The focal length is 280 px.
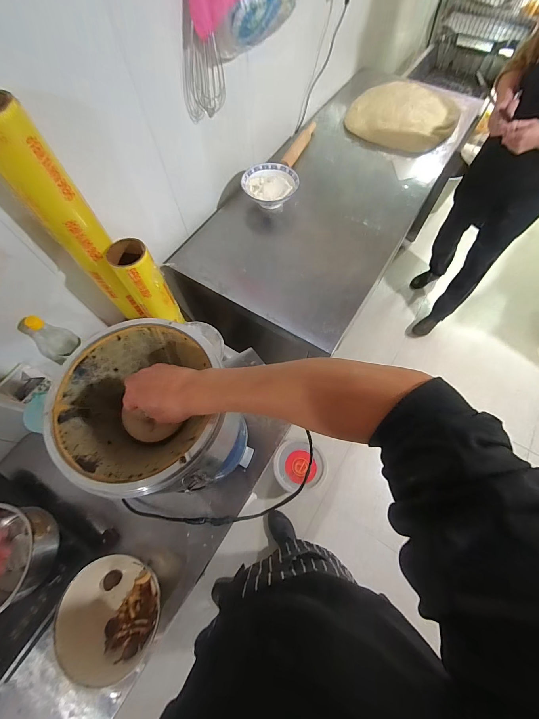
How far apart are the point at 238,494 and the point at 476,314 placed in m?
1.945

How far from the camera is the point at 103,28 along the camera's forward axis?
523 millimetres

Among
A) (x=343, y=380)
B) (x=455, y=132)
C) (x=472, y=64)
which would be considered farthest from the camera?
(x=472, y=64)

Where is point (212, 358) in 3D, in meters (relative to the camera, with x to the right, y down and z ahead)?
(-0.079, -0.001, 0.390)

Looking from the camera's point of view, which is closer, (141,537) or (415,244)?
(141,537)

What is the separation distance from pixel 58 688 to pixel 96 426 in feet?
1.963

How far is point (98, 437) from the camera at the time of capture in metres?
0.390

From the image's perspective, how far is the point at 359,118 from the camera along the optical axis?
3.828 ft

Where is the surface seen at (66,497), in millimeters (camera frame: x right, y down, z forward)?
(-487, 332, 681)

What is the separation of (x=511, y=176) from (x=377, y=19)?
3.232ft

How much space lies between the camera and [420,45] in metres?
1.876

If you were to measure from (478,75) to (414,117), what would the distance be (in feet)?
3.889

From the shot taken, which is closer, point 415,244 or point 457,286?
point 457,286

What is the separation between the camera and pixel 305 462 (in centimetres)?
122.8

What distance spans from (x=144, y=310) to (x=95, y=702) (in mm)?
808

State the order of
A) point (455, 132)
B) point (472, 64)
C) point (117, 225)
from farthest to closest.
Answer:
point (472, 64) → point (455, 132) → point (117, 225)

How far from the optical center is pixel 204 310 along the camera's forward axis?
3.786 ft

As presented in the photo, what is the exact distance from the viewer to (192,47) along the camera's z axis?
2.163 feet

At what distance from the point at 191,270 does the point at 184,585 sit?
83.6 centimetres

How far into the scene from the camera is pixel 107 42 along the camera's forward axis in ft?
1.758

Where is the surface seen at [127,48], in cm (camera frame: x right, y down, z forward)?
(-28.4, -62.3, 56.8)

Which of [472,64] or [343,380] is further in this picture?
[472,64]

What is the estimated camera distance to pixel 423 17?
1755mm
